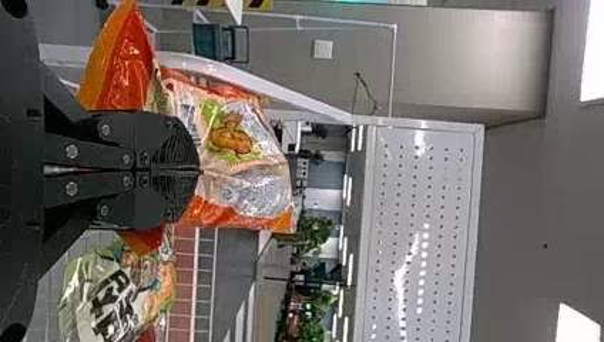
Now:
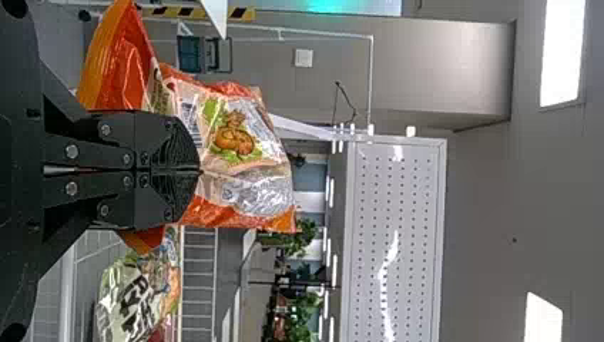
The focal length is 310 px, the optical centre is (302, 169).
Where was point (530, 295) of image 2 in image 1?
[563, 307]
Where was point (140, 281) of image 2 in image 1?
[118, 276]
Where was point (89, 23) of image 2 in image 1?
[104, 12]
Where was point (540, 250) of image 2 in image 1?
[576, 257]
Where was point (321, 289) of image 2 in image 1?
[336, 288]
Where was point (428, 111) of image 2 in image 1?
[455, 106]
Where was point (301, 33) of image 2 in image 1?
[321, 22]
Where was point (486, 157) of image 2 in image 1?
[516, 156]
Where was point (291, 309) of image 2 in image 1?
[305, 307]
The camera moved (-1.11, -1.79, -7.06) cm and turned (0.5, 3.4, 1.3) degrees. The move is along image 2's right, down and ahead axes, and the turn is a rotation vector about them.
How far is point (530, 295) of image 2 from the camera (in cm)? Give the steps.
Match in image 1: (563, 307)
Lens distortion: small
With the camera's turn undone = (563, 307) rotated by (-0.5, -3.4, -1.3) degrees = (537, 298)
Parallax in x = 537 - 530 = 7 px, too small to triangulate
Depth ~ 194.2 cm
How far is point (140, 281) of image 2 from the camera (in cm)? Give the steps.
Match in image 1: (118, 276)
Lens distortion: small
With the camera's turn undone = (118, 276) rotated by (-0.5, -3.4, -1.3) degrees = (94, 288)
Parallax in x = 94 - 140 = -46 px
Pixels from centre = 94 - 302 = -208 px
Depth = (focal length * move right - pixels from centre * move ahead) / parallax = (310 * (-1.11) - (-208) * (-7.06)) / (-46) = (-344.1 - 1468.48) / (-46) = -1812.58 / (-46) = 39.4 cm
